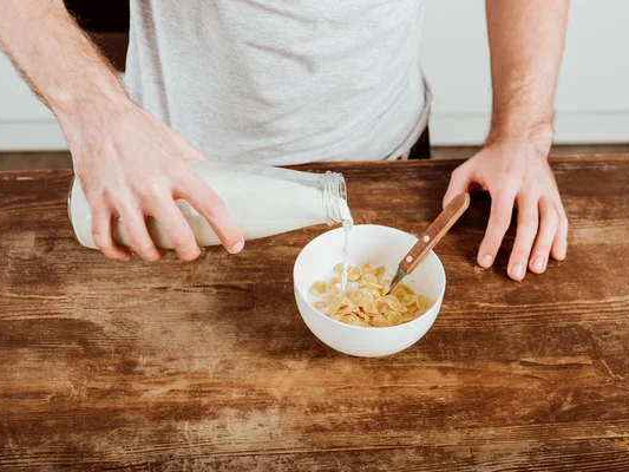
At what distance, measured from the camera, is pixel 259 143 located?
3.80 feet

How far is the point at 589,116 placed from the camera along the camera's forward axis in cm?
227

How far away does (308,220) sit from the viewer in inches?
28.9

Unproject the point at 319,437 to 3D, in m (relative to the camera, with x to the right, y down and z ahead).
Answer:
(0.00, 0.20, 0.68)

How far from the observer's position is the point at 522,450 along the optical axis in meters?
0.68

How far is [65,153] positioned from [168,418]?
191 cm

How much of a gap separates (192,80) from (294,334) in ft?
1.75

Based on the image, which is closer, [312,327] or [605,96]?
[312,327]

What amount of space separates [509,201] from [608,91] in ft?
4.88

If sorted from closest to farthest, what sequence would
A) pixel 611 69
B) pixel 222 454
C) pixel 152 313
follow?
pixel 222 454 → pixel 152 313 → pixel 611 69

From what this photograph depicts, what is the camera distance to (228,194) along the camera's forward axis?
2.38ft

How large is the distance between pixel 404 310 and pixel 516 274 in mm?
178

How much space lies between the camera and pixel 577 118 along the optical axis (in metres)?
2.28

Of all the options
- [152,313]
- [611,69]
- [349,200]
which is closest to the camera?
[152,313]

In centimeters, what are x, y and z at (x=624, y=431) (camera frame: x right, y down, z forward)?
(32, 20, 70)

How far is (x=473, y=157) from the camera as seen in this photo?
39.6 inches

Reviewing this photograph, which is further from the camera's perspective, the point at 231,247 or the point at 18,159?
the point at 18,159

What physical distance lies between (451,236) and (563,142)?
1.63m

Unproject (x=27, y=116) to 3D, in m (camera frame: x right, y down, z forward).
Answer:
(-0.94, -0.39, 2.19)

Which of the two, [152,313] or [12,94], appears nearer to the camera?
[152,313]

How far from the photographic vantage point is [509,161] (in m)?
0.97

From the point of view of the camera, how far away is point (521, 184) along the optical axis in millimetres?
948
